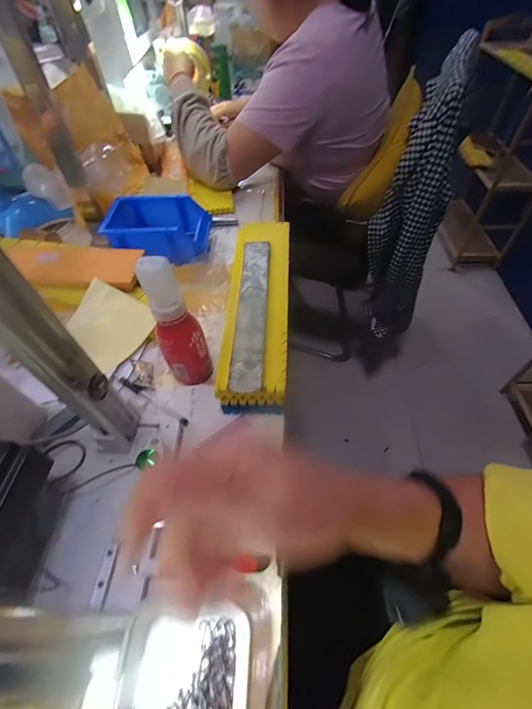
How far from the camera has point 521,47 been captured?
1.132 meters

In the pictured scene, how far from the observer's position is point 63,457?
395 mm

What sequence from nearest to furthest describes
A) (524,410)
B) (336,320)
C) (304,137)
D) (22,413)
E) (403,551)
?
1. (403,551)
2. (22,413)
3. (304,137)
4. (524,410)
5. (336,320)

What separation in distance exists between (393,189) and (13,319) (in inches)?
33.80

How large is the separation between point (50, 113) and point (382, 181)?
27.57 inches

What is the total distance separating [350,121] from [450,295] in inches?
46.83

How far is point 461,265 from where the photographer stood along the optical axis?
1.658 m

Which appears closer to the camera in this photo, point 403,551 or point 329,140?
point 403,551

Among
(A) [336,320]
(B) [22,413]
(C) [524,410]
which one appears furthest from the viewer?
(A) [336,320]

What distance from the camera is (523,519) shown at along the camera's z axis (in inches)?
9.58

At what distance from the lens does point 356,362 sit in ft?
4.660

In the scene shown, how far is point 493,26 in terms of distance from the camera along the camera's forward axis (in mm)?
1188

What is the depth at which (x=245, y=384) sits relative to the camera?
1.272 ft

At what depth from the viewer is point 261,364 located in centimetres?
40.0

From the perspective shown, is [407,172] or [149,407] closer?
[149,407]

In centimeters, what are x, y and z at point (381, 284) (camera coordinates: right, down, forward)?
(34.6, -20.8, 99.2)

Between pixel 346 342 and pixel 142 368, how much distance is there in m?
1.074

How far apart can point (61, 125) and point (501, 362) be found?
1.627 metres

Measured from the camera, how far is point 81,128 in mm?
648

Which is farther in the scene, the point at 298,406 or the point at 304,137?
the point at 298,406

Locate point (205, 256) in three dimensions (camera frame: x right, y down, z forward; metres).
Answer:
(-0.115, -0.185, 0.629)

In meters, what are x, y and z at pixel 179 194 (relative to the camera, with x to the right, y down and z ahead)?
(-0.175, -0.325, 0.675)

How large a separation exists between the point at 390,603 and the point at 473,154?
1730mm
